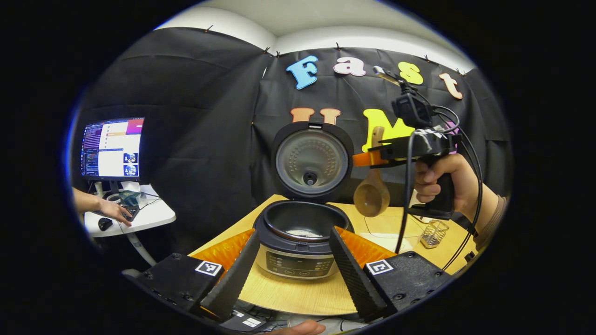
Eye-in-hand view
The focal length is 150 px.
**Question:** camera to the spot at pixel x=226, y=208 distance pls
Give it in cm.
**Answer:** 88.5 centimetres

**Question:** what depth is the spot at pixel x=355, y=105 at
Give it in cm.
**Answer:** 76.5 centimetres

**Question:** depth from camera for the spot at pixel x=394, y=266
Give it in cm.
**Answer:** 5.4 centimetres

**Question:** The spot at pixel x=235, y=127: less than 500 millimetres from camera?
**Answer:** nope

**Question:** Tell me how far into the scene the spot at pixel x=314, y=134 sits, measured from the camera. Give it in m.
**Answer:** 0.350 metres

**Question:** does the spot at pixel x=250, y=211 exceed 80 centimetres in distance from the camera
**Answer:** yep

